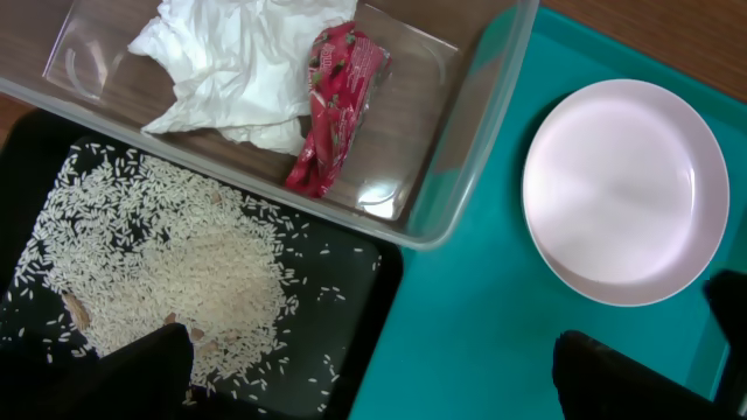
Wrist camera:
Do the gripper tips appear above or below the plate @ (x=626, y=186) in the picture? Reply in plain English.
In the picture, the gripper tips are below the plate @ (x=626, y=186).
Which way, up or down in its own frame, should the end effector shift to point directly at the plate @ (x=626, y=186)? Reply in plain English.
For pointing at the plate @ (x=626, y=186), the required vertical shift in the end effector's frame is down.
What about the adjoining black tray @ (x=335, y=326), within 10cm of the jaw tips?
No.
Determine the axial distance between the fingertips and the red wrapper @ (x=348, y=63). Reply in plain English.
For the fingertips to be even with the red wrapper @ (x=348, y=63), the arm must advance 20.8cm.
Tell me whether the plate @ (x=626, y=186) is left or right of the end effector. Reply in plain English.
For alignment with the plate @ (x=626, y=186), the direction of travel is right.
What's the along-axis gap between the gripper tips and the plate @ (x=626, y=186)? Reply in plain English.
For the fingertips to be even with the plate @ (x=626, y=186), the arm must advance 23.4cm.
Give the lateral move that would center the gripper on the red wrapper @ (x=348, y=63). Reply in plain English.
Measured sideways from the fingers, the position of the red wrapper @ (x=348, y=63) is 1.8cm left.
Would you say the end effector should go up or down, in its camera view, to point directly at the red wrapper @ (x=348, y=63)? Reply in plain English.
In the gripper's camera frame, the direction toward the red wrapper @ (x=348, y=63) is up.
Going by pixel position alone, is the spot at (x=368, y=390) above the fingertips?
No.
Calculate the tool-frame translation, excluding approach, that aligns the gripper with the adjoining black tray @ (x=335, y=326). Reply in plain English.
The sideways and vertical offset from the gripper's axis to the adjoining black tray @ (x=335, y=326) is 3.1cm left and 14.1cm down.
